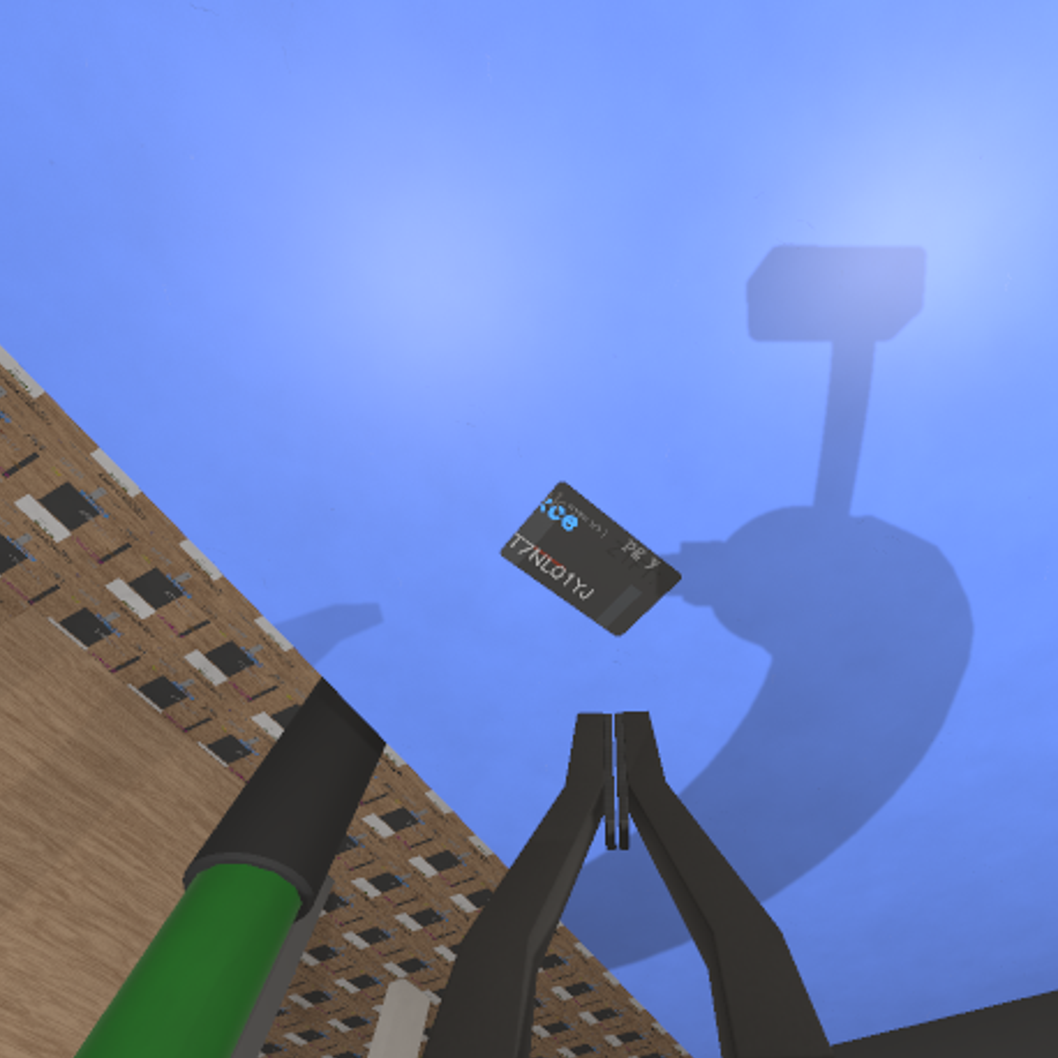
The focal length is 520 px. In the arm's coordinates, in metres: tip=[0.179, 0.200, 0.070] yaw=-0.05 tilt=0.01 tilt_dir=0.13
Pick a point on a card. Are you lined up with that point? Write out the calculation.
Card: at (590, 560)
Where the gripper would land: (602, 520)
Offset right in the picture ≈ -0.008 m
Offset up in the picture ≈ -0.023 m
Picture right, in the arm's axes = (cos(yaw), sin(yaw)) = (cos(-0.05), sin(-0.05)) = (0.999, -0.050)
Picture up, in the arm's axes = (-sin(yaw), cos(yaw)) = (0.050, 0.999)
Move = offset right * picture right + offset up * picture up = -0.008 * (0.999, -0.050) + (-0.023) * (0.050, 0.999) = (-0.009, -0.023) m
New position = tip + move = (0.179, 0.200) + (-0.009, -0.023) = (0.170, 0.177) m
Length of the move = sqrt((-0.009)^2 + (-0.023)^2) = 0.025 m
Lined up (within 0.02 m)? 0.025 >= 0.02, so no
